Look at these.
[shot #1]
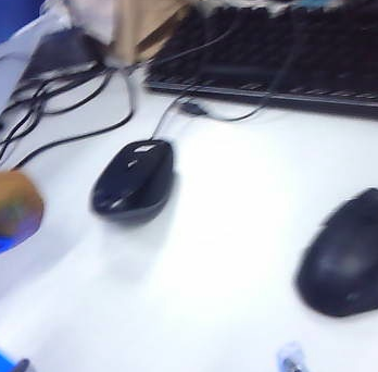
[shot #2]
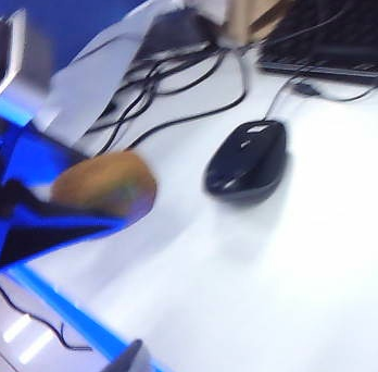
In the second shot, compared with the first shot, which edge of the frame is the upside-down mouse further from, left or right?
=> Left.
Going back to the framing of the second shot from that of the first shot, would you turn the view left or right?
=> Left.
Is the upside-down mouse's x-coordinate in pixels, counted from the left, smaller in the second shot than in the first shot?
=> No.
